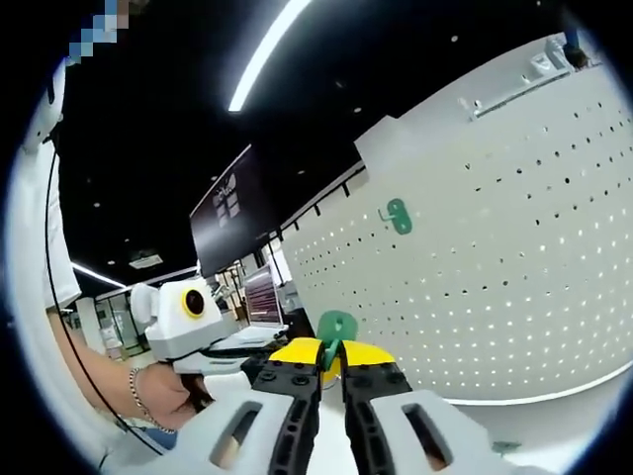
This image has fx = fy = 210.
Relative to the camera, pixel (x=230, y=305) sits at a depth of 4.45 metres.
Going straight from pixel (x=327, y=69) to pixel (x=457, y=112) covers 1.61 metres.
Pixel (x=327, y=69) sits 1.70 metres from the camera.
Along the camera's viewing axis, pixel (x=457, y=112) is 1.82 metres out.
